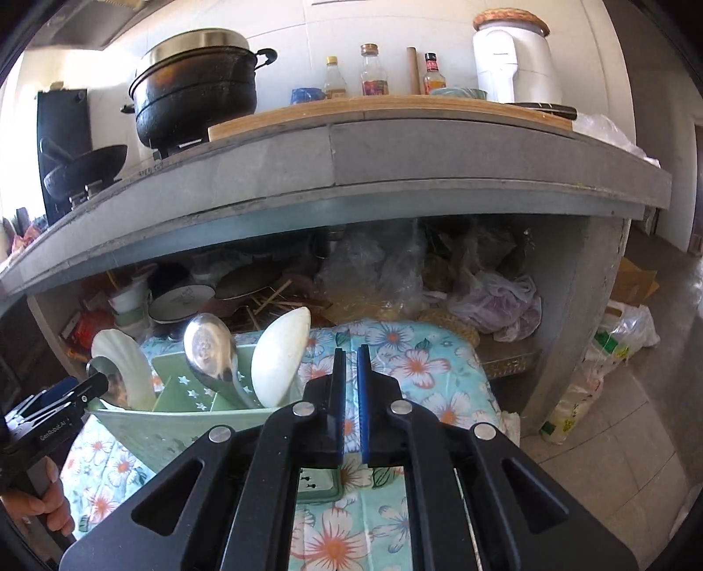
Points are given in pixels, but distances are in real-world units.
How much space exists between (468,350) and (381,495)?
0.756 feet

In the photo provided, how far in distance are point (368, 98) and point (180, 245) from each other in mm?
290

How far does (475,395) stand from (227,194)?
0.343 meters

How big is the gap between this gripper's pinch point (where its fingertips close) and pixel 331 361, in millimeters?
221

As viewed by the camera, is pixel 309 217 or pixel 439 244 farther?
pixel 439 244

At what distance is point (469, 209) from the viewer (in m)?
0.284

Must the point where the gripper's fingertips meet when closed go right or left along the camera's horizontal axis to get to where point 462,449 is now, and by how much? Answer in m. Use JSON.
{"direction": "right", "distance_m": 0.030}

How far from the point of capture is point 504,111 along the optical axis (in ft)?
0.686

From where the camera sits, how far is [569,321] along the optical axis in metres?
0.380

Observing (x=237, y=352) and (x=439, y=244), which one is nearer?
(x=237, y=352)

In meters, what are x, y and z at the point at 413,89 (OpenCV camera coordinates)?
(0.187, -0.574, 0.600)

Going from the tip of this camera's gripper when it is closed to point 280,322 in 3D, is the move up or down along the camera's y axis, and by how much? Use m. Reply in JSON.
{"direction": "up", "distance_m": 0.020}

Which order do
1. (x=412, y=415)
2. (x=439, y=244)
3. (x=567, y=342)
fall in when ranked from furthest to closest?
(x=439, y=244) > (x=567, y=342) > (x=412, y=415)

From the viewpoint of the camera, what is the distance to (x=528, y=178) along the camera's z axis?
216 mm

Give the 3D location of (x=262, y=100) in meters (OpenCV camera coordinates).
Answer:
(-0.254, -0.561, 0.627)

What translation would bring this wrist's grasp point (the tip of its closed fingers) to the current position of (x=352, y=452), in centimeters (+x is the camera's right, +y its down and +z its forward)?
(0.3, 11.7, 9.4)

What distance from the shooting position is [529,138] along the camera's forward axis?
19.4 cm

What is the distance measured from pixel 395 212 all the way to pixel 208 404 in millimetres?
271

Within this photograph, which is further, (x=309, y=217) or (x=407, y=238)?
(x=407, y=238)

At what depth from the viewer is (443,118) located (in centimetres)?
19.7

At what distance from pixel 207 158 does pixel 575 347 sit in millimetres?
697

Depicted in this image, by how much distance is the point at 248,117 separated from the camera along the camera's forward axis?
22.2 cm

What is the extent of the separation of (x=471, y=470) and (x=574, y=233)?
0.458 meters

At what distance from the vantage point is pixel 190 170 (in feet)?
0.711

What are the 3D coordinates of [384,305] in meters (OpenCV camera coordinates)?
(0.066, 0.027, 0.490)

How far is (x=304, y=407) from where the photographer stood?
75mm

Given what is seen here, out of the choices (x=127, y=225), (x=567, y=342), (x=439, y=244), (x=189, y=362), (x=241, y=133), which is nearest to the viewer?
(x=189, y=362)
